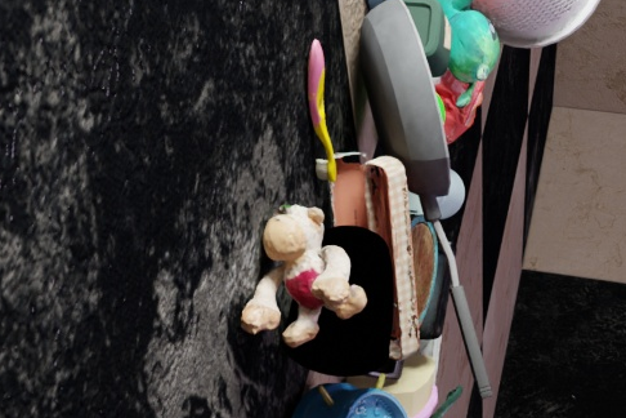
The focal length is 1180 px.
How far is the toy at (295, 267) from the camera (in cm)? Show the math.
Edge pixels: (296, 204), (296, 347)
True size ≈ 10.2 cm
Size in the image = 347 − 204 = 143 px
Depth = focal length × true size / size in the image = 1180 × 10.2 / 143 = 84.2 cm
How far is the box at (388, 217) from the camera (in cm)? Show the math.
Edge pixels: (375, 158), (392, 358)
True size ≈ 17.4 cm
Size in the image = √((392 − 375)² + (358 − 158)²) = 201 px
Depth = focal length × true size / size in the image = 1180 × 17.4 / 201 = 102.1 cm
